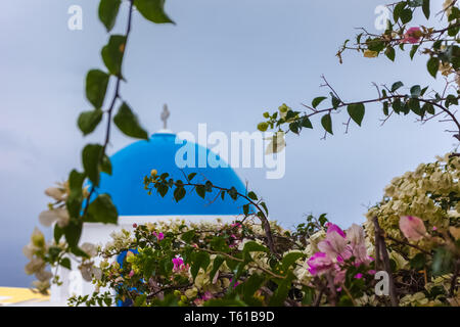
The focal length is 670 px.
<question>Camera distance of the pink bougainvillea flower at (335, 244) (inches)? Just the number.</question>
<answer>39.5</answer>
<question>For this image, determine the depth of the white bougainvillea flower at (54, 217). Answer in inches. Just the number.</question>
<answer>32.8</answer>
<question>the depth at the pink flower cluster at (339, 252) (inches)? Just the number.</question>
<answer>39.6</answer>
<question>What is the depth value of the spot at pixel (414, 94) (inches)? Just the number.</question>
<answer>54.6</answer>
<question>Estimate the distance between the camera and the spot at pixel (422, 190). Answer in inches. Just the number.</question>
<answer>53.3</answer>
<question>Which is further off, the spot at pixel (88, 215) or the spot at pixel (321, 258)?</question>
<answer>spot at pixel (321, 258)</answer>
